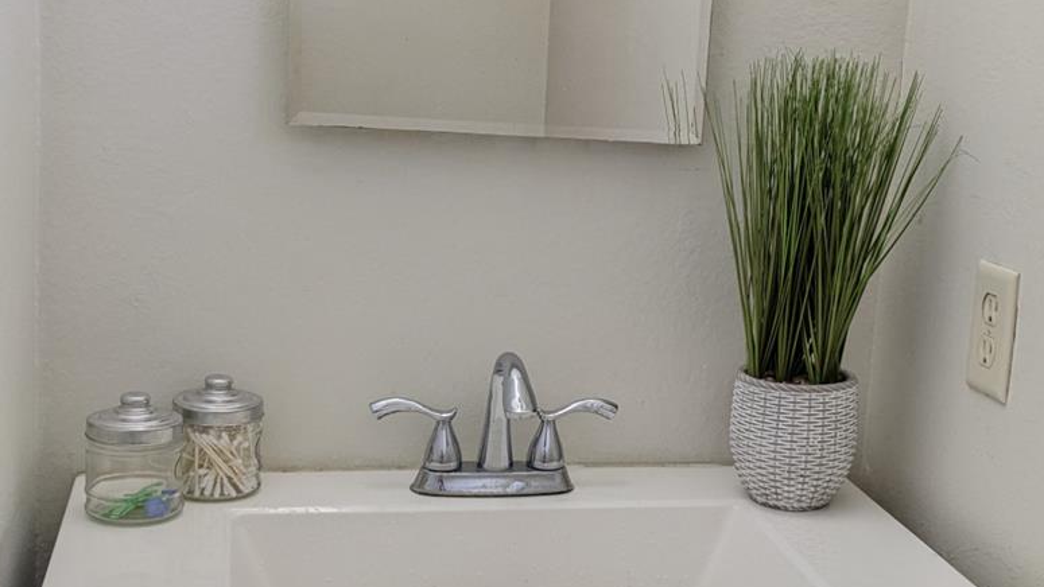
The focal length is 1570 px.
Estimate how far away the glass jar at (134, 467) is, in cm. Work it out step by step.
Edge pixels: (133, 393), (133, 526)
Actual size: about 11.7 cm
Size in pixels = 526 - 393 = 133 px
Distance from the camera = focal length * actual size / size in pixels = 1570 * 11.7 / 133 = 138.1 cm
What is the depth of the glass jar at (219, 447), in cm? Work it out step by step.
Edge pixels: (219, 375), (219, 503)
Actual size: about 11.9 cm
Size in pixels = 503 - 375 = 128 px
Distance from the camera = focal length * actual size / size in pixels = 1570 * 11.9 / 128 = 146.0 cm
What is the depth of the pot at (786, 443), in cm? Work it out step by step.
Edge pixels: (793, 383), (793, 513)
Actual size: about 12.8 cm
Size in pixels = 513 - 383 = 130 px
Distance from the camera = focal length * actual size / size in pixels = 1570 * 12.8 / 130 = 154.6 cm
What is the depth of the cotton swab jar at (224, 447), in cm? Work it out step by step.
Edge pixels: (219, 375), (219, 502)
Actual size: about 11.9 cm
Size in pixels = 502 - 375 = 127 px
Distance from the camera = focal length * actual size / size in pixels = 1570 * 11.9 / 127 = 147.1 cm
